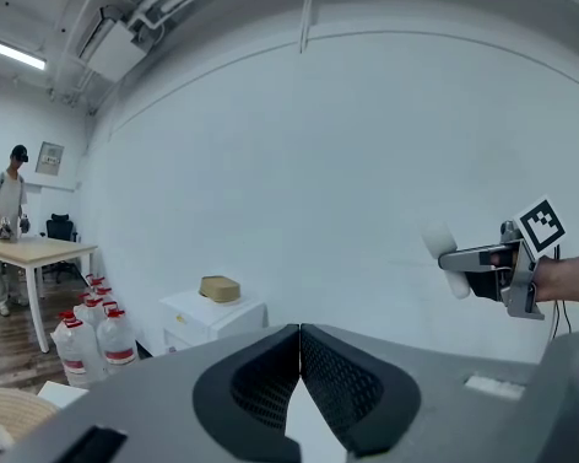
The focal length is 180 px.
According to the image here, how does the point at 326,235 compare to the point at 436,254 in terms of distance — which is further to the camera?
the point at 326,235

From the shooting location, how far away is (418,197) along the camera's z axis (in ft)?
1.821

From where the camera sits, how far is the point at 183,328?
0.543 meters

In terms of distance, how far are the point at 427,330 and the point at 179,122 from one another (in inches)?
70.68

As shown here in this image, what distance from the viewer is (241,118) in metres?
0.872

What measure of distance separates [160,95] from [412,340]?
8.054 ft

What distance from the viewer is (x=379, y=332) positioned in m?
0.589

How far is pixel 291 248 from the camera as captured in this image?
2.401 ft

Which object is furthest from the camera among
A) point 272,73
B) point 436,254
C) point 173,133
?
point 173,133

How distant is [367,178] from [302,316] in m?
0.589

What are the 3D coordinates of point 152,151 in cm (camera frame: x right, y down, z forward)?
(-107.6, -61.4, 121.6)

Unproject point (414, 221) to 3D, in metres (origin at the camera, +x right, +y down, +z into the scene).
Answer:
(0.429, -0.033, 0.560)

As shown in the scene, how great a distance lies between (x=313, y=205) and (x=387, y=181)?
0.947 ft

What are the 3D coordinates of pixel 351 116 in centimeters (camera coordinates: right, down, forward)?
(24.6, -47.1, 65.4)

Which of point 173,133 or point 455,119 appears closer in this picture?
point 455,119

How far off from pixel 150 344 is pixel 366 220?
1.759m

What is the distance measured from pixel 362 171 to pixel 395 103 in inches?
13.03

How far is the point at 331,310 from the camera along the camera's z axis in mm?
662

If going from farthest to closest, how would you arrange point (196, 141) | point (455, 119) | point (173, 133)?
point (173, 133) > point (196, 141) > point (455, 119)

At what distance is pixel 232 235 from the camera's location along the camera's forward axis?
33.38 inches

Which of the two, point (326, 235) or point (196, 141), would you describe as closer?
point (326, 235)

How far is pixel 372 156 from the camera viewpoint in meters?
0.621

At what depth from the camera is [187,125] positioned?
1.056 metres
